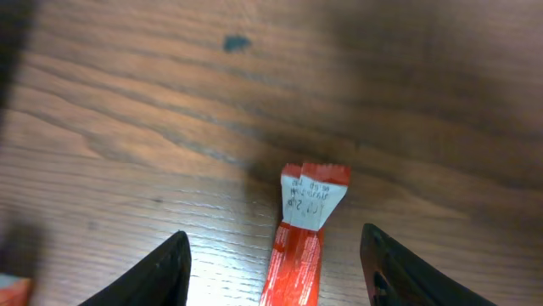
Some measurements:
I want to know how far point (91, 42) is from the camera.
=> ~6.2 in.
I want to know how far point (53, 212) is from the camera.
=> ~5.8 in.
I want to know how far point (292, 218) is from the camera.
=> ~5.0 in.
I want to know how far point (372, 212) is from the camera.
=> ~5.6 in.
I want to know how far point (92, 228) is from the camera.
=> ~5.8 in.
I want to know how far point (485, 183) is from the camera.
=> ~5.6 in.
